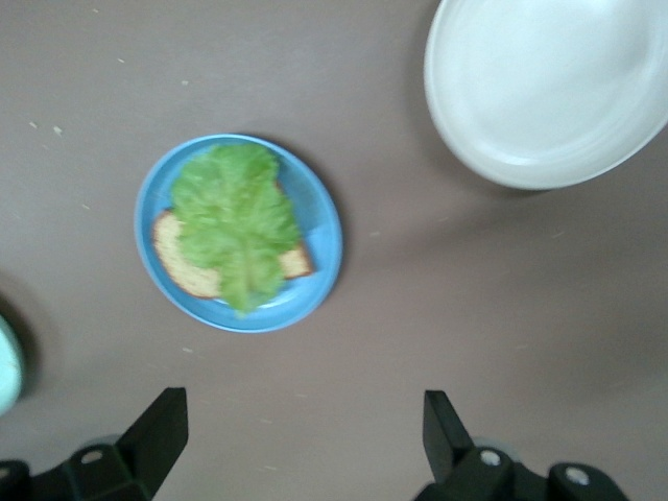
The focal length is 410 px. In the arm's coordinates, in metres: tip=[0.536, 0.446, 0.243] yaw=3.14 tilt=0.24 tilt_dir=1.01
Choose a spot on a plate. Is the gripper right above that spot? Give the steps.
Plate: pixel (318, 224)
Going straight down, the gripper lands at: (354, 235)
Offset right in the image: about -0.032 m
Offset up in the image: about 0.015 m
Image right, in the arm's axes = (cos(yaw), sin(yaw)) = (cos(3.14), sin(3.14)) = (-1.000, 0.002)
Image up, in the arm's axes = (-sin(yaw), cos(yaw)) = (-0.002, -1.000)
Move = offset right * image right + offset up * image up = -0.032 * (-1.000, 0.002) + 0.015 * (-0.002, -1.000) = (0.032, -0.015) m
New position = tip + move = (0.536, 0.446) + (0.032, -0.015) = (0.568, 0.431) m
Distance to move = sqrt(0.032^2 + (-0.015)^2) = 0.035 m
Lined up (within 0.02 m)? 0.035 >= 0.02, so no
